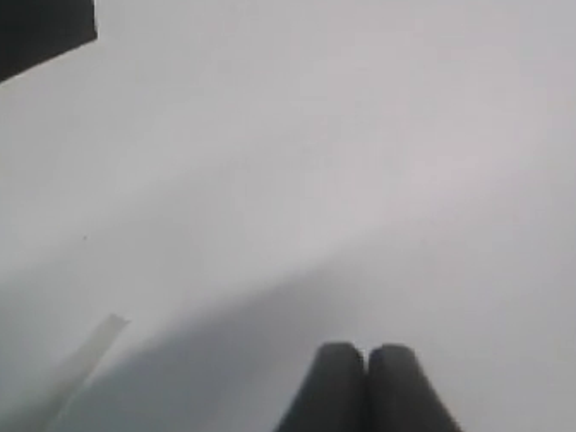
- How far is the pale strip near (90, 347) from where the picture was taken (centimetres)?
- 34.0 cm
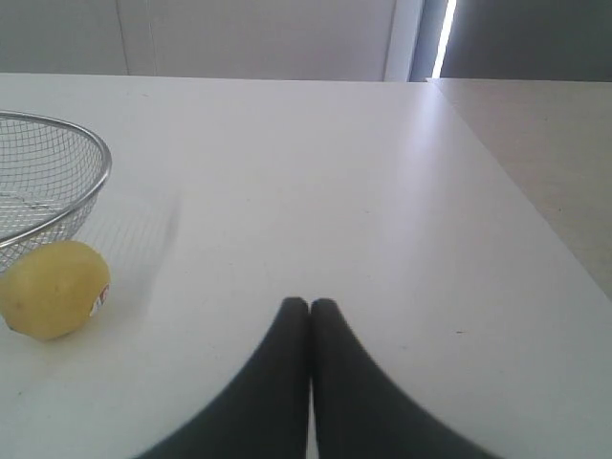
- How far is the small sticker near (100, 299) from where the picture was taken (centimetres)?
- 32.4 cm
